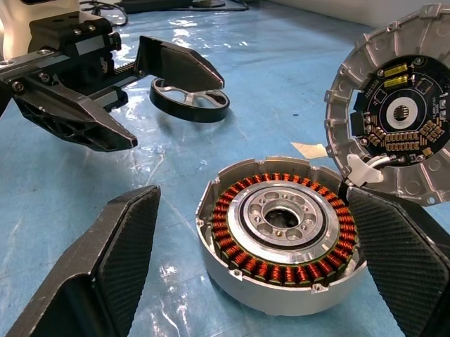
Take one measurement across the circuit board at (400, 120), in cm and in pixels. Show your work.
Physical size ≈ 4.7 cm
Edge pixels: (400, 57), (400, 165)
Size in pixels = 165 − 57 = 108 px
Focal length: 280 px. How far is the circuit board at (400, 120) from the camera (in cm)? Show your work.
Distance from the camera = focal length × physical size / size in pixels = 280 × 4.7 / 108 = 12.2 cm
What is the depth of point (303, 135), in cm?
26.4
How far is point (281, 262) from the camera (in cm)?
12.6
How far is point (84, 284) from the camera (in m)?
0.058
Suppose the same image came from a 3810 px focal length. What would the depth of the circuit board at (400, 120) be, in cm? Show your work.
Distance from the camera = focal length × physical size / size in pixels = 3810 × 4.7 / 108 = 165.8 cm
